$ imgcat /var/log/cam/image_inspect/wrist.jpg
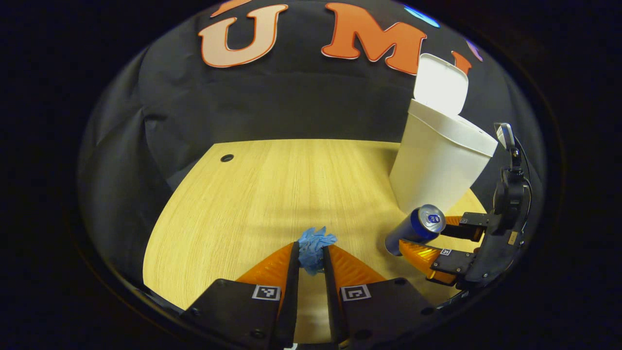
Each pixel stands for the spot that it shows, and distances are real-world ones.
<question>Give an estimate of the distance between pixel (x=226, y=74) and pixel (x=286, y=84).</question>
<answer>Just about 9.4 inches.</answer>
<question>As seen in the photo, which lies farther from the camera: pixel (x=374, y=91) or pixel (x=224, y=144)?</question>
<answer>The farther one is pixel (x=224, y=144).</answer>
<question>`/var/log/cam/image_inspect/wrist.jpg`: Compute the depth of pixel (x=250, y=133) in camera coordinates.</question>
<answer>I'd say 22.0 inches.</answer>
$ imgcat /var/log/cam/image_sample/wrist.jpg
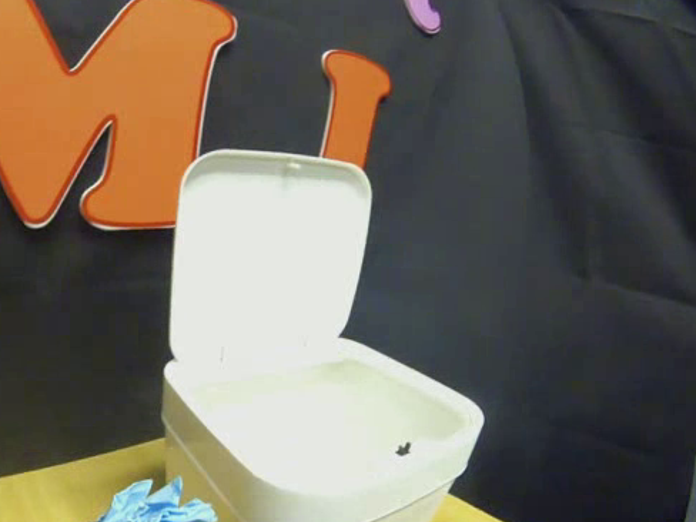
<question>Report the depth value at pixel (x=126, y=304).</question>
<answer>It's roughly 17.9 inches from the lens.</answer>
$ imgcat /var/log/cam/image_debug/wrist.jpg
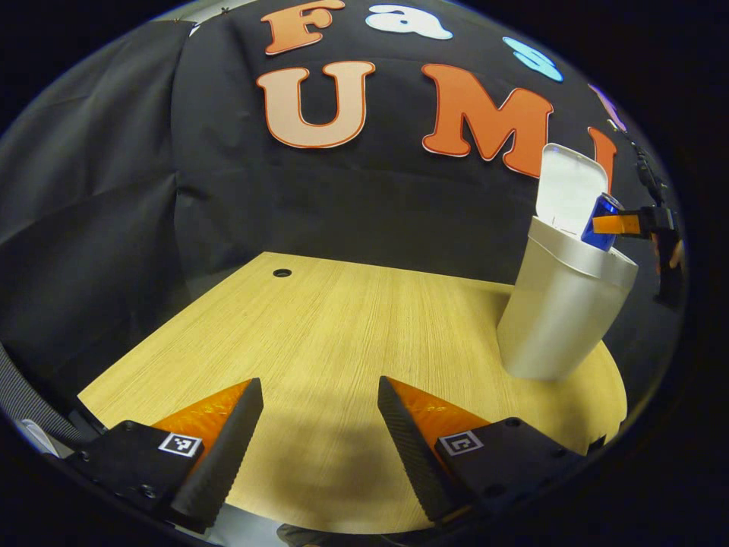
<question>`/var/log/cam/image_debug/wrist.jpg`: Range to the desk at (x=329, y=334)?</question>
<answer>Estimated at 15.8 inches.</answer>
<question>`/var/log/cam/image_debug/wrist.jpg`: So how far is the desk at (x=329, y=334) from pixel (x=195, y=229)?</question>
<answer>roughly 21.8 inches</answer>
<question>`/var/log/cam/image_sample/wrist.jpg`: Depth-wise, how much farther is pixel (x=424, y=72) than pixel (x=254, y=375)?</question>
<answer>That's about 18.1 inches.</answer>
